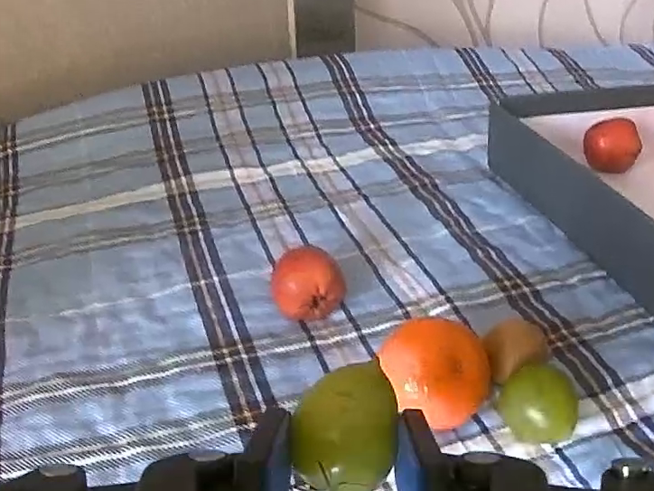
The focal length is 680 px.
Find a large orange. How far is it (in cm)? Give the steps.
Location: (434, 359)
Opposite edges: (415, 319), (462, 423)
Size in pixels = √((462 - 415)² + (423 - 319)²) = 114 px
Real size ≈ 3.9 cm
Distance from the camera = focal length × real size / size in pixels = 680 × 3.9 / 114 = 23.3 cm
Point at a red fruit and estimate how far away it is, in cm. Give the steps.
Location: (308, 286)
Opposite edges: (290, 251), (323, 318)
Size in pixels = √((323 - 290)² + (318 - 251)²) = 75 px
Real size ≈ 3.1 cm
Distance from the camera = focal length × real size / size in pixels = 680 × 3.1 / 75 = 28.1 cm
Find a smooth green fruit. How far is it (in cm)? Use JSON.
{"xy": [343, 425], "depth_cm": 14.8}
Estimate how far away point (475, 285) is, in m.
0.30
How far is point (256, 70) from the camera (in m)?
0.45
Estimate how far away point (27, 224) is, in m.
0.35
